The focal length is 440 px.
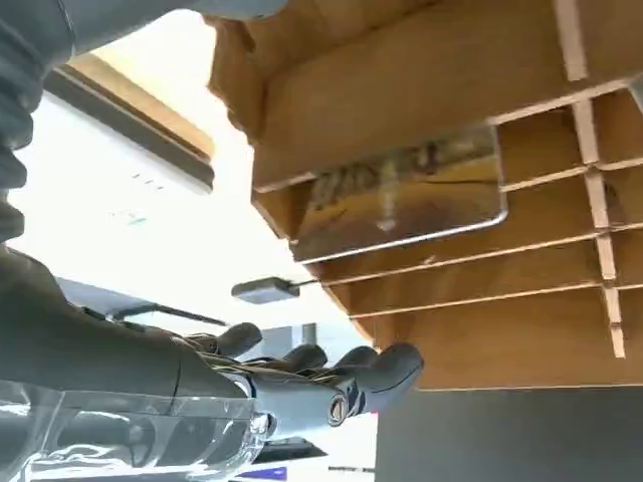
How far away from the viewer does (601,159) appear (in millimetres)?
121

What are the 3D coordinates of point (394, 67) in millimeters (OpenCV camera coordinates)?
(23, -56, 141)

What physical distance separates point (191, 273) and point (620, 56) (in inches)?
17.79

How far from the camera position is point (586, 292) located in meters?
0.20

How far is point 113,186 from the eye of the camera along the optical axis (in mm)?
252

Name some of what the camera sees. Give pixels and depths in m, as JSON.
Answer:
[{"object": "box", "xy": [452, 79], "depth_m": 0.127}]

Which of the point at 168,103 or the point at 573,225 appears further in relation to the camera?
the point at 168,103

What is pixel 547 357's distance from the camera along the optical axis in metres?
0.20

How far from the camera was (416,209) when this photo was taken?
4.24 inches

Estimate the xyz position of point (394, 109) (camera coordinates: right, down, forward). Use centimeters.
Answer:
(2.2, -4.0, 13.4)

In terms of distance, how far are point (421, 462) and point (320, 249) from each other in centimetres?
23.7

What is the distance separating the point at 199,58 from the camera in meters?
0.20

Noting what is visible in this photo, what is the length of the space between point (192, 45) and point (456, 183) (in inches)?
5.79

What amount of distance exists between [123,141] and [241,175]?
88 millimetres

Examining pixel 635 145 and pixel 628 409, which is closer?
pixel 635 145

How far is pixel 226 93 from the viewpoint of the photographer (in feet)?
0.50

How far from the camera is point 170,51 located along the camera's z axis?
19.9 centimetres

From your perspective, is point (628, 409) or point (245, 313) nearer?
point (628, 409)
